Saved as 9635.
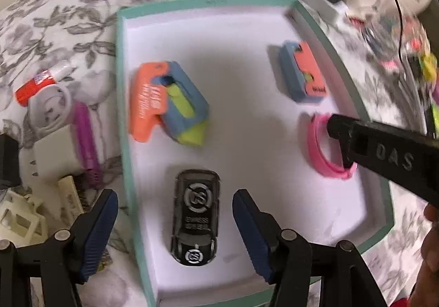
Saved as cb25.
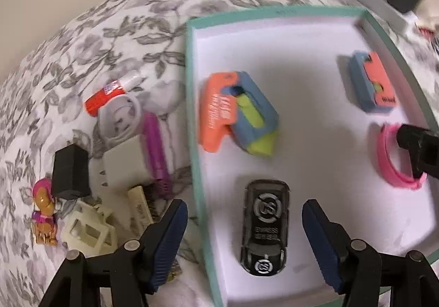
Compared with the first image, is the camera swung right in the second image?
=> No
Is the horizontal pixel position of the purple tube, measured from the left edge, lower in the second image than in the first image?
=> No
